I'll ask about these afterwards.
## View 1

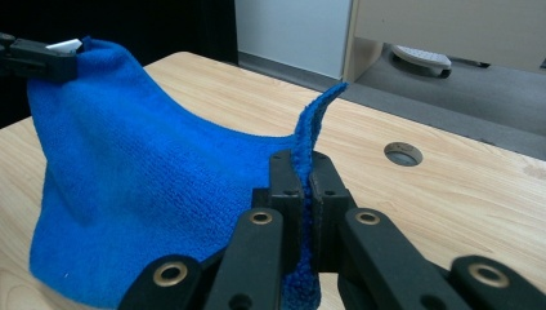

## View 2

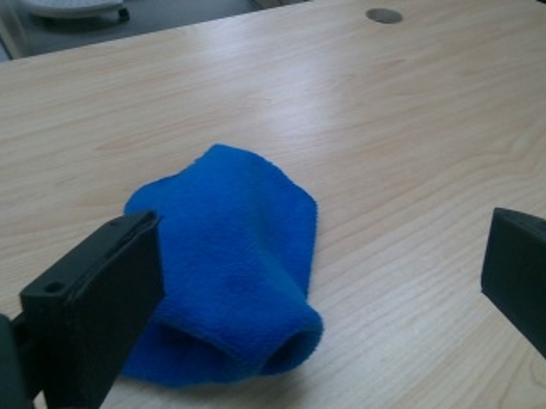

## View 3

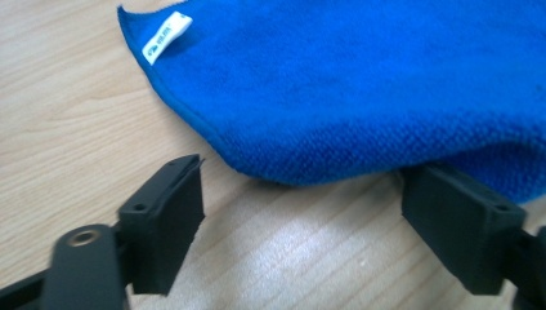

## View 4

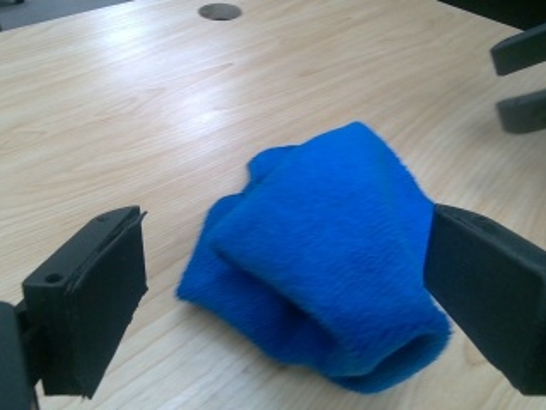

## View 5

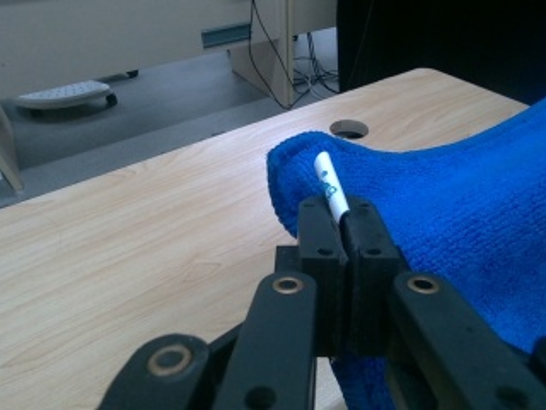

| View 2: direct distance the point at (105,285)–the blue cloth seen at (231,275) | 0.3ft |
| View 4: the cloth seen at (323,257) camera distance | 0.5ft |
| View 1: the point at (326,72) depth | 5.4ft |
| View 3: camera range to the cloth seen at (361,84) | 0.4ft |
